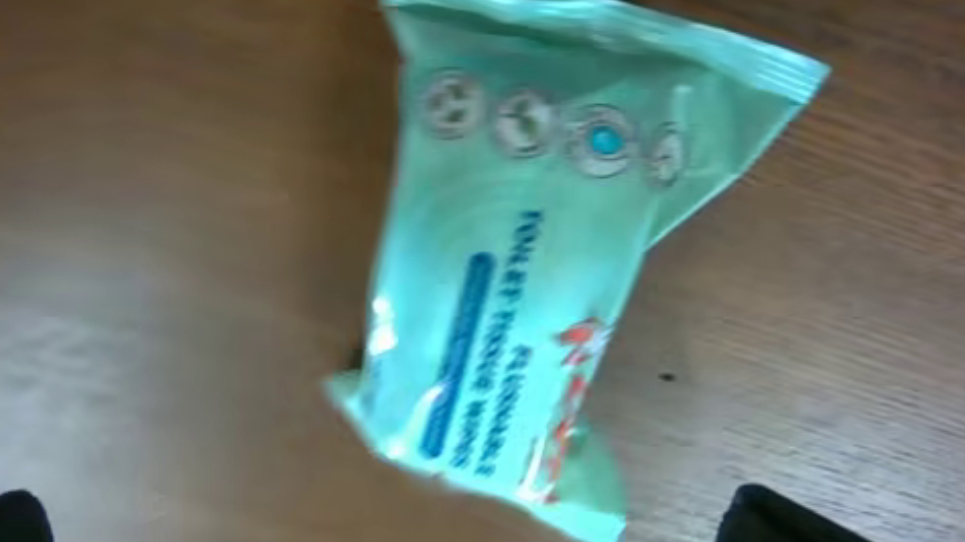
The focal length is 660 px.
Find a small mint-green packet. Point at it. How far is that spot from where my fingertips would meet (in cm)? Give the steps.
Where the fingertips would meet: pixel (393, 527), depth ~ 9.5 cm
Small mint-green packet: pixel (561, 313), depth ~ 13.3 cm
Forward = object depth - fingertip depth = 13.3 - 9.5 = 3.8 cm
Right of the fingertips ~ 3.4 cm
Down from the fingertips ~ -3.0 cm
Straight-line distance = sqrt(forward**2 + right**2 + down**2) = sqrt(3.8**2 + 3.4**2 + (-3.0)**2) = 5.9 cm
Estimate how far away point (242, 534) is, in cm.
21.2
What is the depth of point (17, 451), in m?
0.208
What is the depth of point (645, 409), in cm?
18.6
